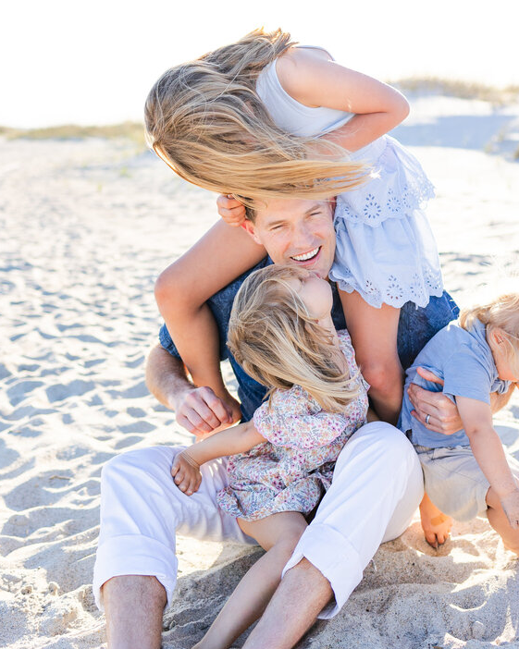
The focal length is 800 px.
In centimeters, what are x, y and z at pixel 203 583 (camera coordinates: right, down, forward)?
(-18, 82, 251)

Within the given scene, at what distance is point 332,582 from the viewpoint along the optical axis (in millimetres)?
1894

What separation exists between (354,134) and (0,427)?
2.39m

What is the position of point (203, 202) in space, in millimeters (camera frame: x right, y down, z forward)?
(-783, -1696, 11220)

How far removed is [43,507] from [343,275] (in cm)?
152

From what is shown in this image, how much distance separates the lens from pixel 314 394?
2205 millimetres

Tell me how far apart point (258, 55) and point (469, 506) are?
58.6 inches

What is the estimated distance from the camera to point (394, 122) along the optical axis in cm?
251

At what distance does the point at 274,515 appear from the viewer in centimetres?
226

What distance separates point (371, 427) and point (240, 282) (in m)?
0.77

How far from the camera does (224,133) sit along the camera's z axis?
91.8 inches

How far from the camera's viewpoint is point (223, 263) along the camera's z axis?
2.65m

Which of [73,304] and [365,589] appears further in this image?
[73,304]

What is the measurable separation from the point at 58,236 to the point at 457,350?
7879mm

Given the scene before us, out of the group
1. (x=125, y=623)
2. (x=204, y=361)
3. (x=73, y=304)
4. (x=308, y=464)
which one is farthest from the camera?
(x=73, y=304)

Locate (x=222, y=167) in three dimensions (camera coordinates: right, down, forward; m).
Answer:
(-0.11, -0.45, 2.32)

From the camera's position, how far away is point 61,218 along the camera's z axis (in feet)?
36.4

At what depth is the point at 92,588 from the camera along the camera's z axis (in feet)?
8.32

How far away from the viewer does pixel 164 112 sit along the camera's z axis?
94.9 inches

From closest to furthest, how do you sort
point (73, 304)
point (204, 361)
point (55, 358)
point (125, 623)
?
point (125, 623)
point (204, 361)
point (55, 358)
point (73, 304)

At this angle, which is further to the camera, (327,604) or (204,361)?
(204,361)

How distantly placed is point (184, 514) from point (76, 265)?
5.93 m

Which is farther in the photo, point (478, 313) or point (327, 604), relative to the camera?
point (478, 313)
